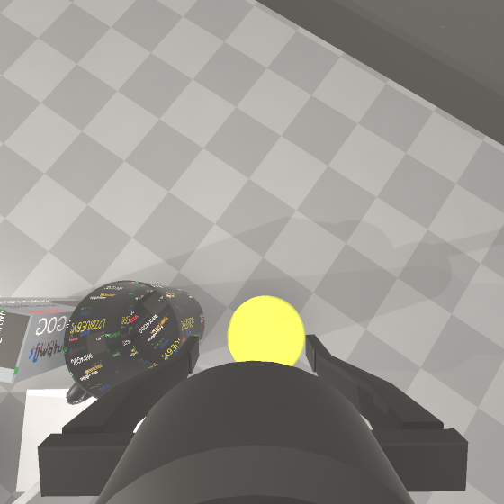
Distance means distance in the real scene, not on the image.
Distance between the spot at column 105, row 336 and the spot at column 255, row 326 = 12 cm
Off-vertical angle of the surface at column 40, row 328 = 0 deg
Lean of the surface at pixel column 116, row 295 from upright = 1 deg
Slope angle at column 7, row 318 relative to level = 0 deg
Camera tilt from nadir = 9 deg
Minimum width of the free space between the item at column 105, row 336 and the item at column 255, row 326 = 3 cm
